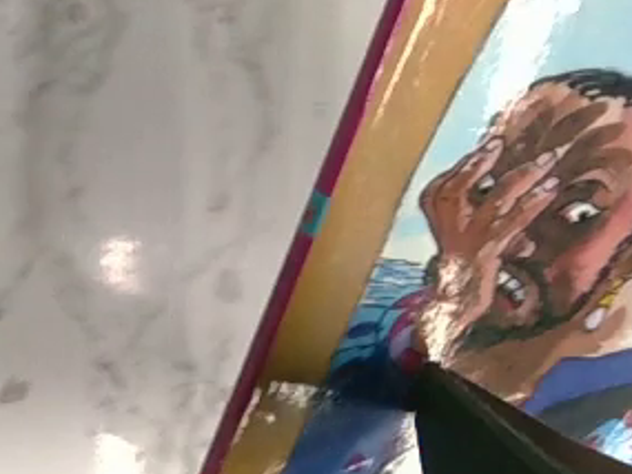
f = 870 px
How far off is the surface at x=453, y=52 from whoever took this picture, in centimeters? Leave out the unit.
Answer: 12.7
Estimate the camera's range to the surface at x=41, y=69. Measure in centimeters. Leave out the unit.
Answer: 25.8
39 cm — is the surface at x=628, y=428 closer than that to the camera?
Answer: Yes.
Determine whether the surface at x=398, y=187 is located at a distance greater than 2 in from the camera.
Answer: Yes.
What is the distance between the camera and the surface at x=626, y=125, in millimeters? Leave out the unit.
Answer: 144
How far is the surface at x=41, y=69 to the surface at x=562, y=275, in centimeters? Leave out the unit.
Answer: 17.3
